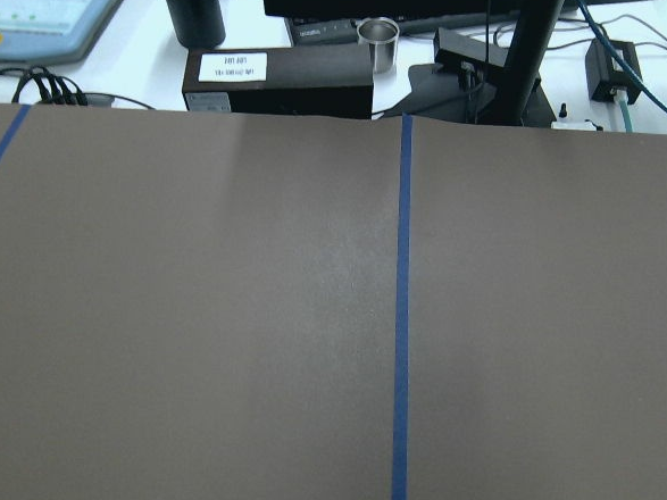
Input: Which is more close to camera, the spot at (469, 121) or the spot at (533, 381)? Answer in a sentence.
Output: That's the spot at (533, 381).
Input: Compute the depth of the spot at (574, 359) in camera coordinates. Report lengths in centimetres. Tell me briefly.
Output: Approximately 39.4 cm.
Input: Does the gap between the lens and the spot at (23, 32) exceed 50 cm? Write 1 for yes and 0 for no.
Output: 1
